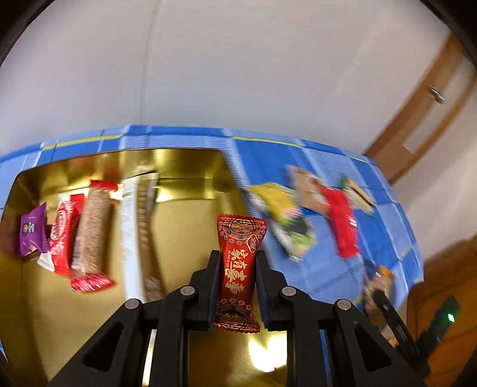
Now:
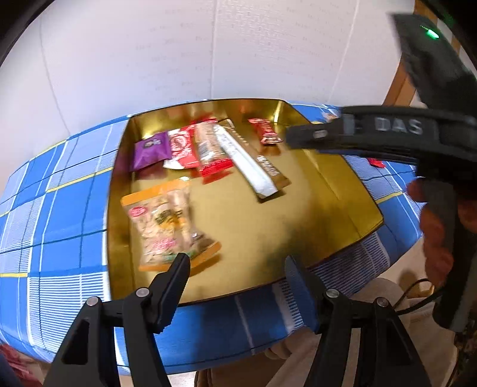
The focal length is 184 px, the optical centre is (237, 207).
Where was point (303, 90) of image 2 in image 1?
[275, 116]
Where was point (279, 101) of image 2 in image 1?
[216, 152]
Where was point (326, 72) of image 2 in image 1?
[315, 96]
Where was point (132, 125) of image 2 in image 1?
[20, 186]
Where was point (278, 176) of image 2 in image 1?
hidden
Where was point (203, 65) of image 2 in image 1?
[131, 73]
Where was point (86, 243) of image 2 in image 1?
out of view
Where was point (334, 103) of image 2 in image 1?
[315, 135]
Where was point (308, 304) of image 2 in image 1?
on the gripper
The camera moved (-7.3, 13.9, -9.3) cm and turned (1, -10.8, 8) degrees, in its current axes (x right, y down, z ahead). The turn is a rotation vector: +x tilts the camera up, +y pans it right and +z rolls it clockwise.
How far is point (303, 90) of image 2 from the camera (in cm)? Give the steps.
Match in image 1: (275, 116)
Lens distortion: too large to triangulate
Depth by eye ~ 43.6 cm
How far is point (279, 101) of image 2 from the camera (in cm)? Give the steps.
Match in image 1: (216, 152)
Lens distortion: too large to triangulate
Depth by eye ~ 29.3 cm
